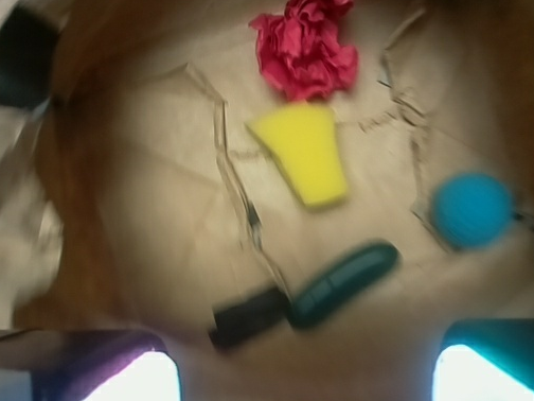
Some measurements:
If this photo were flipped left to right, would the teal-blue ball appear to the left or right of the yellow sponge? Left
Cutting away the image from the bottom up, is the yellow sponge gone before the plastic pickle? No
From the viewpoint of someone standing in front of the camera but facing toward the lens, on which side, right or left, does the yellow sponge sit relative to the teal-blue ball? Right
